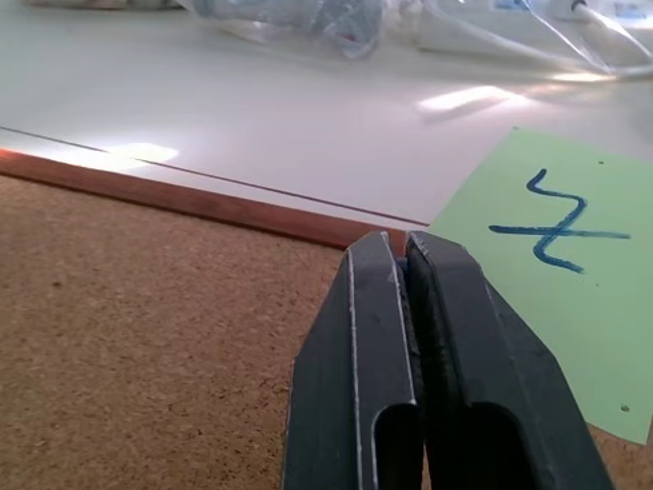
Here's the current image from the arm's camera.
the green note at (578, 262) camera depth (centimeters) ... 21.7
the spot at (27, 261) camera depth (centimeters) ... 22.0
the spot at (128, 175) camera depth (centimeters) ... 26.6
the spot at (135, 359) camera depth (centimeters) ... 18.0
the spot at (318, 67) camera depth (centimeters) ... 40.3
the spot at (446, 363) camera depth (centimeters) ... 6.3
